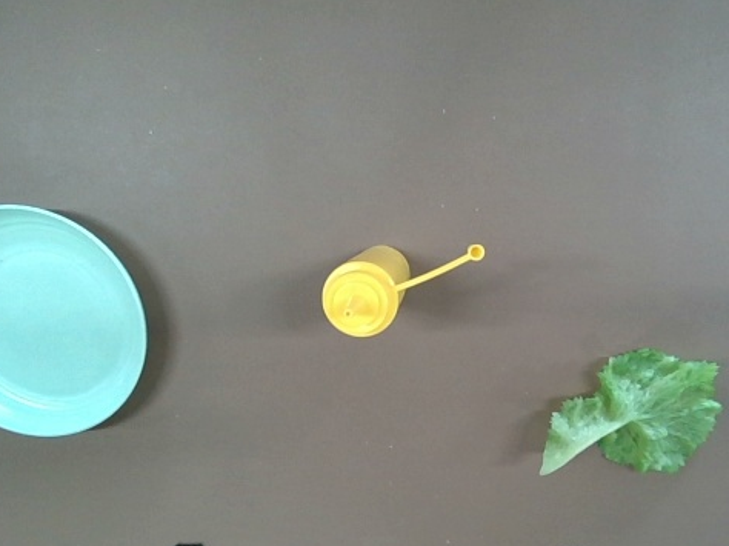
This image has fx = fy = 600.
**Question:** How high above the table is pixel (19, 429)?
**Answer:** Relative to the table, the height of pixel (19, 429) is 2.5 cm.

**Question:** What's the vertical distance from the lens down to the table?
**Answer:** The camera is 50.2 cm above the table.

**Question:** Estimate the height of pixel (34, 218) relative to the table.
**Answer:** Pixel (34, 218) is 1.9 cm above the table.

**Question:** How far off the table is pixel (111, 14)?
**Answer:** Pixel (111, 14) is 0.0 cm above the table.

